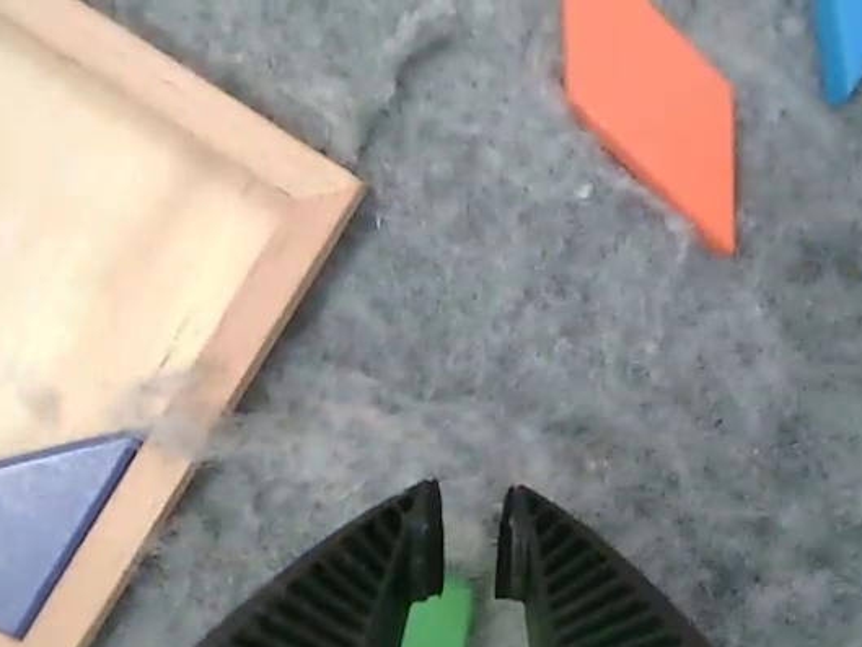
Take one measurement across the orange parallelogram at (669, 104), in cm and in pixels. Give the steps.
Physical size ≈ 2.7 cm
Edges: (616, 155), (711, 65)
Apparent size = sqrt((711 - 616)^2 + (155 - 65)^2) = 131 px
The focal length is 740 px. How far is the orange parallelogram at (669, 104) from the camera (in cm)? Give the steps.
Distance = focal length * physical size / apparent size = 740 * 2.7 / 131 = 15.3 cm
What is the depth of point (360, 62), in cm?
15.4
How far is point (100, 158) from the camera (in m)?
0.148
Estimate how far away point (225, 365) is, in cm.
14.8
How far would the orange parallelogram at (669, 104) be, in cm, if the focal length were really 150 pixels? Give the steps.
Distance = focal length * physical size / apparent size = 150 * 2.7 / 131 = 3.1 cm
